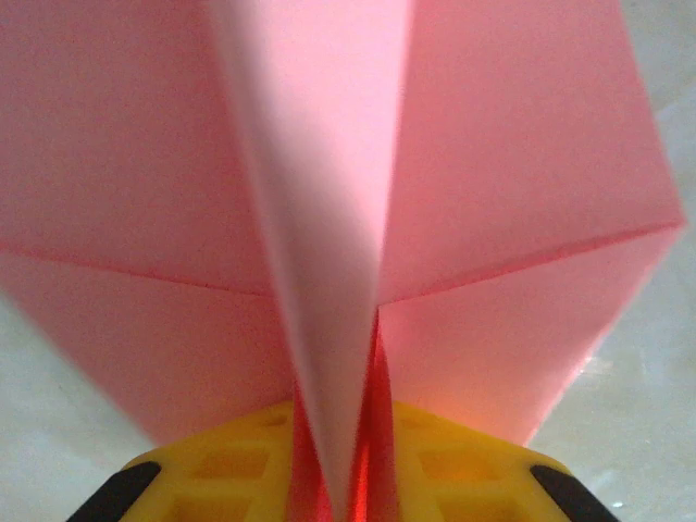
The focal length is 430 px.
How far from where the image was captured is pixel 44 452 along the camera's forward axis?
0.100 meters

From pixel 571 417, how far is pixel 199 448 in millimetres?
77

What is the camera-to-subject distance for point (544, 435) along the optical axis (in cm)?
9.4

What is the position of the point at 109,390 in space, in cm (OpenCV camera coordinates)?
(-5.2, 2.8, 9.5)

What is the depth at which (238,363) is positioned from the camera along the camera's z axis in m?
0.092

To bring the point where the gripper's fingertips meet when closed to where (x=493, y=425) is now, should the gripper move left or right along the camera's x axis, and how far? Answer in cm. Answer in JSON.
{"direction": "right", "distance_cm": 3.3}

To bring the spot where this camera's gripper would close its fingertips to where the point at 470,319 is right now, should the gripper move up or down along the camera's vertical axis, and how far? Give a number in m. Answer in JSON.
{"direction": "up", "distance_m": 0.023}

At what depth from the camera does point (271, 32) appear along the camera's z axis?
0.260 ft

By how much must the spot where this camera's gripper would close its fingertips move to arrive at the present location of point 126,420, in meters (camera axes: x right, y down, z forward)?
(-0.050, 0.001, 0.003)

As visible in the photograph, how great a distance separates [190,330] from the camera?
9.1cm

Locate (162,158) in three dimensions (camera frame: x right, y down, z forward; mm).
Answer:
(-34, -21, 82)

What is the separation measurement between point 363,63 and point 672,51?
0.053 meters

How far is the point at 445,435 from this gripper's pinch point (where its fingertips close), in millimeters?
27

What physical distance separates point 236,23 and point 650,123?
0.252ft

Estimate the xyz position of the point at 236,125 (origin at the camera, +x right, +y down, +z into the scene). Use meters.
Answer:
(-0.020, -0.026, 0.081)

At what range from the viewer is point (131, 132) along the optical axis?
0.265 ft

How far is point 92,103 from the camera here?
79mm

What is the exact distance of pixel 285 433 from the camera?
0.243ft

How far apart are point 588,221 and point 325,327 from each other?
0.056m

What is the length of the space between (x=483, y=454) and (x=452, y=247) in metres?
0.037

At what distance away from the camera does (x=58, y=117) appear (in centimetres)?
8.0

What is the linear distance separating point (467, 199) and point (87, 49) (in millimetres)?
75
